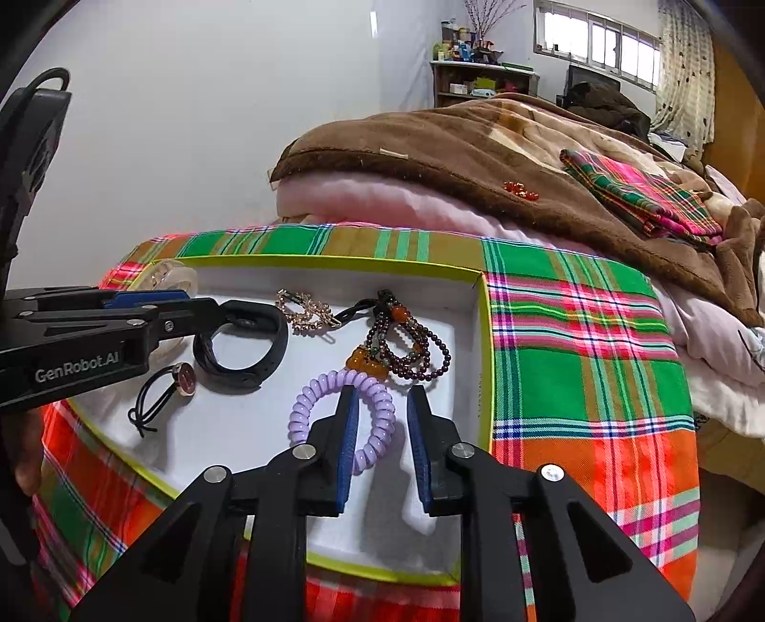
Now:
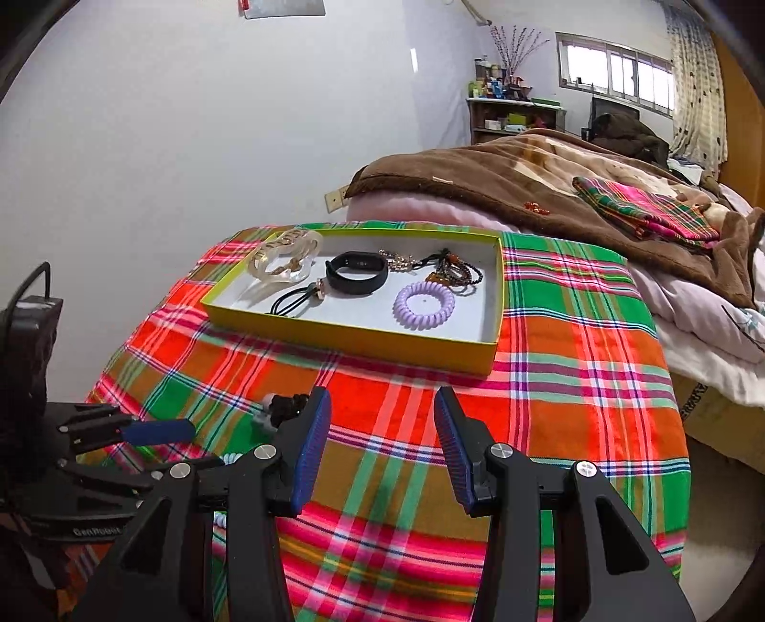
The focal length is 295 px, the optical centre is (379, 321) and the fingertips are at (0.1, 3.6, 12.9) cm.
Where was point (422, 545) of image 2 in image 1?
out of view
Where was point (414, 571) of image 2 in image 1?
out of view
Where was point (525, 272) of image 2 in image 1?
[523, 328]
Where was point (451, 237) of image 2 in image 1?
[395, 270]
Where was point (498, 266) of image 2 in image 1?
[480, 316]
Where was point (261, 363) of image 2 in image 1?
[133, 497]
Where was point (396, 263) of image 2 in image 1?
[304, 318]
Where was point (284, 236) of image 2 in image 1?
[151, 273]
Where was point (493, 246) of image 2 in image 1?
[468, 284]
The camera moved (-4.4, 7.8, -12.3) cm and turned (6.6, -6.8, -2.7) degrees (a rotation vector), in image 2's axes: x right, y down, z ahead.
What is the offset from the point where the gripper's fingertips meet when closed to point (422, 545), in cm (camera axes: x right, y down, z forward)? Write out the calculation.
In image 1: out of view, so can't triangulate
Depth ≈ 12.1 cm
Right of the camera ≈ 2.2 cm
Down from the camera ≈ 11.8 cm
From the fingertips = (right, down, depth) − fingertips = (2.2, 11.8, 12.1) − (0.1, 3.6, 12.9) = (2.1, 8.2, -0.8) cm
Between the fingers? no
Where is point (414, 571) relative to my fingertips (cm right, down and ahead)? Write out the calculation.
In image 1: out of view, so can't triangulate
Depth ≈ 11.0 cm
Right of the camera ≈ 1.8 cm
Down from the camera ≈ 12.8 cm
From the fingertips = (right, down, depth) − fingertips = (1.8, 12.8, 11.0) − (0.1, 3.6, 12.9) = (1.7, 9.2, -1.9) cm
Between the fingers? no
